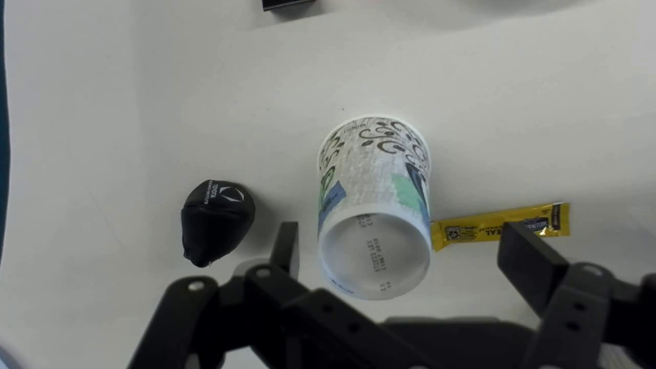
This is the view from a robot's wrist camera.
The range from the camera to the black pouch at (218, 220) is 27.3 centimeters.
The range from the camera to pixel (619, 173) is 28.1 centimeters.
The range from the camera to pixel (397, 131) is 26.2 centimeters.
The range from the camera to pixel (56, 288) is 40.5 centimeters.
